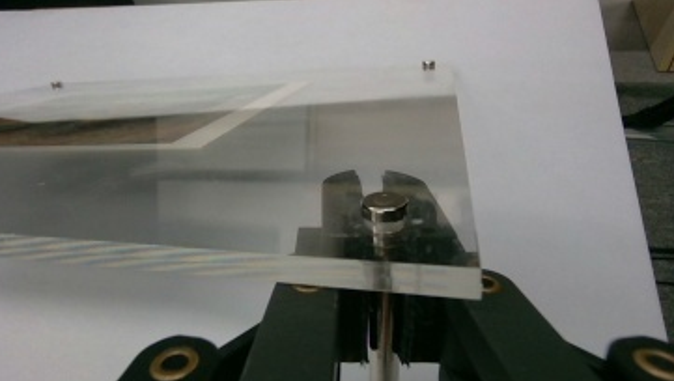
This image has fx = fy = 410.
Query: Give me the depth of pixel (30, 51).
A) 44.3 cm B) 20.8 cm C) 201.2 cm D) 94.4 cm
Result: A
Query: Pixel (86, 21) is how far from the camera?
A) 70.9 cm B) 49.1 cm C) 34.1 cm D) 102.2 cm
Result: B
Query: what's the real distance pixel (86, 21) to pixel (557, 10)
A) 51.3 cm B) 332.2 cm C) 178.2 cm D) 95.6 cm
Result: A
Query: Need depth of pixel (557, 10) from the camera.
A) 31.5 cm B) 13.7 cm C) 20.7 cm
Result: A
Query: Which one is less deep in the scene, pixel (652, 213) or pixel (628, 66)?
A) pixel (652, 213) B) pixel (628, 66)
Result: A
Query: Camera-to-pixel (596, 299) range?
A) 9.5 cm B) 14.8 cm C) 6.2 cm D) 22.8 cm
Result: B
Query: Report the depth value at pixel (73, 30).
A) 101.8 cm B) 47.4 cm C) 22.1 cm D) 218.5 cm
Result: B
